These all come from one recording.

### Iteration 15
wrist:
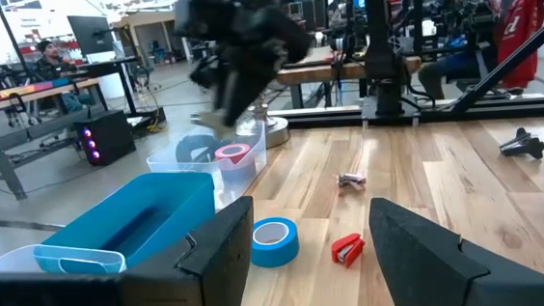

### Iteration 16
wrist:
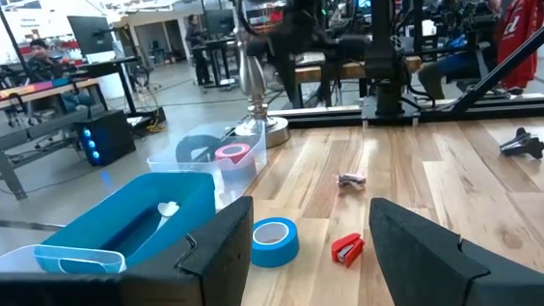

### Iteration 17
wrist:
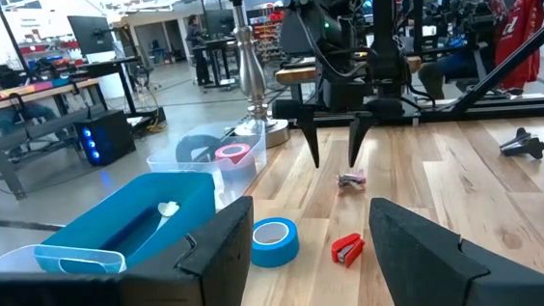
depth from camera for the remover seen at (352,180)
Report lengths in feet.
Close to 1.6 feet.
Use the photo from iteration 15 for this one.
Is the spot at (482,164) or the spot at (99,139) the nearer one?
The nearer one is the spot at (482,164).
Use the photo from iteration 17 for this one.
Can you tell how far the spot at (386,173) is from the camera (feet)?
1.7 feet from the camera.
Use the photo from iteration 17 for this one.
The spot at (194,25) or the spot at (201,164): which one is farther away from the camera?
It would be the spot at (194,25).
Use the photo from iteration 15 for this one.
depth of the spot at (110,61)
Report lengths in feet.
It's 12.2 feet away.
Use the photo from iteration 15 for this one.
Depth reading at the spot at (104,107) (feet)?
The camera is 12.0 feet from the spot at (104,107).
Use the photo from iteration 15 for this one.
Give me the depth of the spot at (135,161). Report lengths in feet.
Looks like 11.3 feet.
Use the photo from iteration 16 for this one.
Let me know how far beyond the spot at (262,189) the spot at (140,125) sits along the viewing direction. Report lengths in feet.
About 12.7 feet.
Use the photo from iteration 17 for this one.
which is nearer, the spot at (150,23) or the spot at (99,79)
Going with the spot at (99,79).
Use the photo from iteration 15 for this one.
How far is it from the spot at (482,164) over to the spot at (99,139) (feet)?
I get 12.0 feet.
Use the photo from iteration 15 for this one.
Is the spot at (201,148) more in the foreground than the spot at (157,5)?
Yes
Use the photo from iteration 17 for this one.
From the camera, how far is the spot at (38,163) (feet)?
11.9 feet from the camera.
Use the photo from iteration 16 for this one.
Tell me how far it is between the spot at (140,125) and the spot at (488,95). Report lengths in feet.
~14.3 feet
